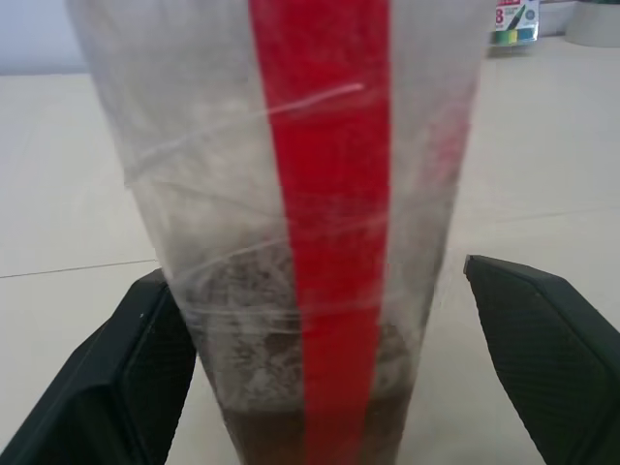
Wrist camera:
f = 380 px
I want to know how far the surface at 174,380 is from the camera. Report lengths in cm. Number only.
7.2
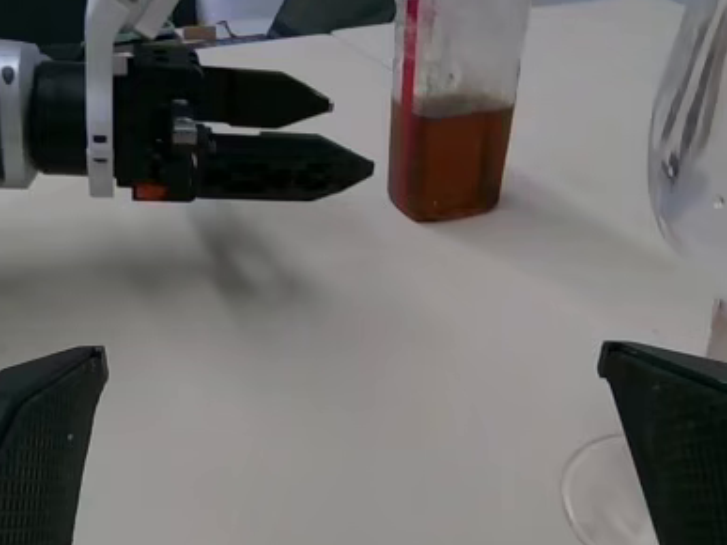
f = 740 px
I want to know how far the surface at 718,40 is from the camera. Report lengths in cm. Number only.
16.0
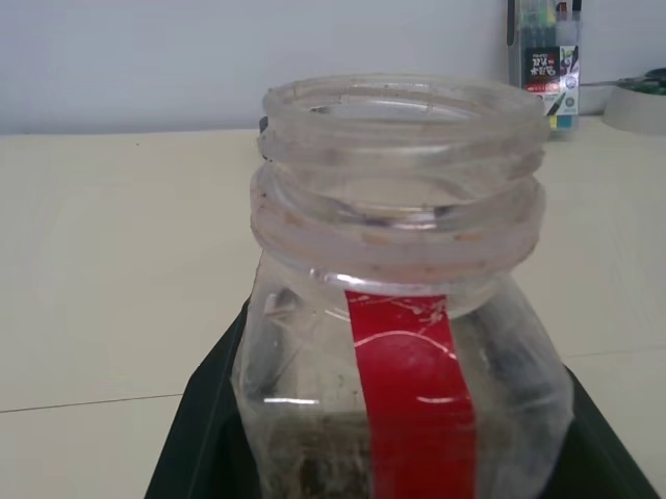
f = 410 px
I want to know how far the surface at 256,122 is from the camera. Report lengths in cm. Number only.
50.7
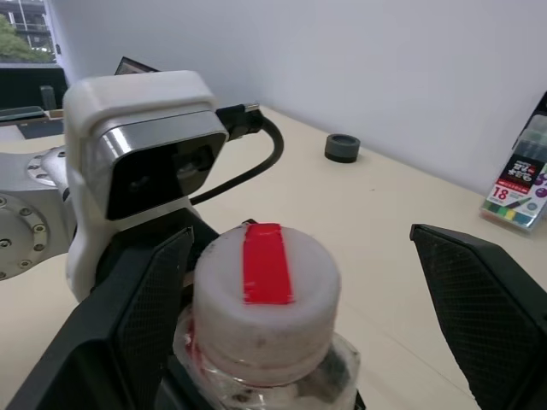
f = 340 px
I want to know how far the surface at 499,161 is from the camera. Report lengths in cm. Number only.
54.7
